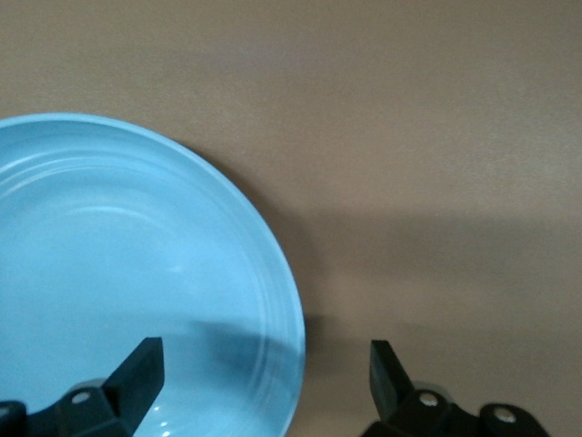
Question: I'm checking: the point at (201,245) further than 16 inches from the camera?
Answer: nope

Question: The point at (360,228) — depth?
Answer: 7 inches

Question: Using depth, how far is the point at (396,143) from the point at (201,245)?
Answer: 4 inches

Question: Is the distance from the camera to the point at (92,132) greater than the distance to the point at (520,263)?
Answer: nope

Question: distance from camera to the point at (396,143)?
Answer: 7 inches

